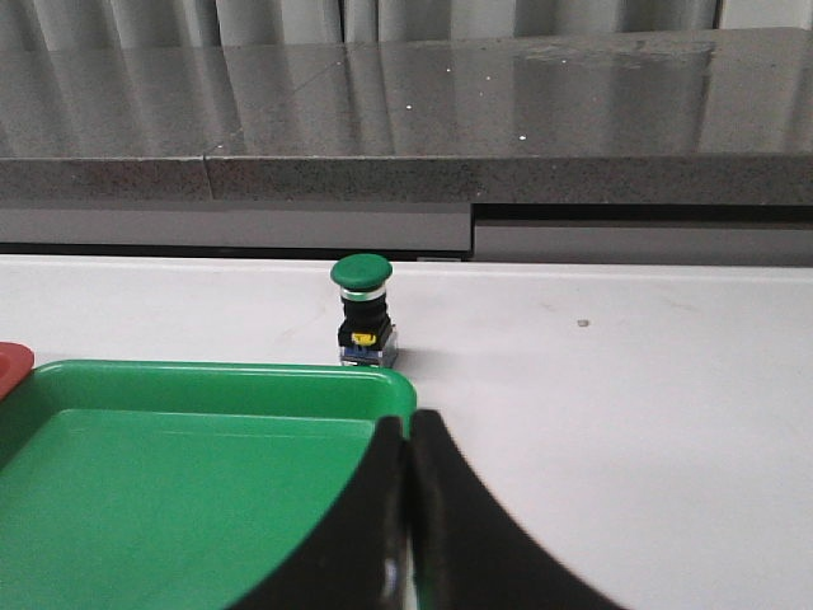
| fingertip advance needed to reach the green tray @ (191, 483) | 7.2 inches |
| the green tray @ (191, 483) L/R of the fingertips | left |
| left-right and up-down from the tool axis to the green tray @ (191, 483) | left 4.7 inches, down 5.8 inches |
